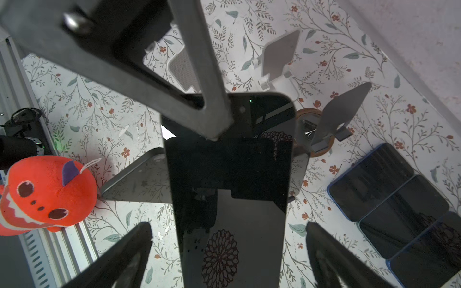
[request] Robot, how far are your fingertips from the phone at (378, 174)? (in inches)
[reply] 13.4 inches
